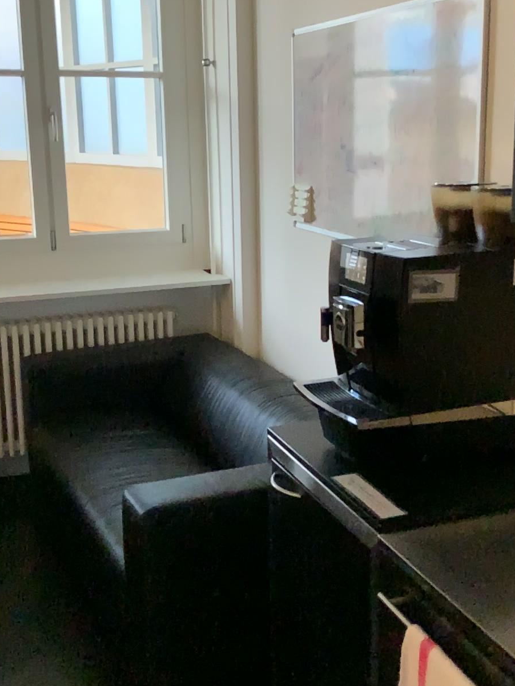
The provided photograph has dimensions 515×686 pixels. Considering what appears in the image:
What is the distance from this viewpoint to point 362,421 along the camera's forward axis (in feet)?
6.18

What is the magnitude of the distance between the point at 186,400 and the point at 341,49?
1.58 metres

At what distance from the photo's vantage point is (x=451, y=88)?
2.29 meters

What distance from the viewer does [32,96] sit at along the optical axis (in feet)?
13.2

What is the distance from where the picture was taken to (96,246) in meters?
4.29

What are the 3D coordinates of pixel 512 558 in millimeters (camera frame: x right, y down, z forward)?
(421, 356, 1511)

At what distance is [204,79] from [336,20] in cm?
131

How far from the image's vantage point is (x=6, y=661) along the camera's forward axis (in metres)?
2.82

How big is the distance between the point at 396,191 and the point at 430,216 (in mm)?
225

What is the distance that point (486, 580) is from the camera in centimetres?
145

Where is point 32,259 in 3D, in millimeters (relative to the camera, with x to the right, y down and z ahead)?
(-1017, -380, 4129)

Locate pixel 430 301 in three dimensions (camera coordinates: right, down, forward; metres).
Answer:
(0.34, -0.08, 1.78)

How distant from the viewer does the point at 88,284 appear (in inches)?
159

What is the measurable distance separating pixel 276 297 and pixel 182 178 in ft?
3.50

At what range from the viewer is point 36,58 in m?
3.96

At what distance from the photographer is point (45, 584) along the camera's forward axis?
3.28 metres
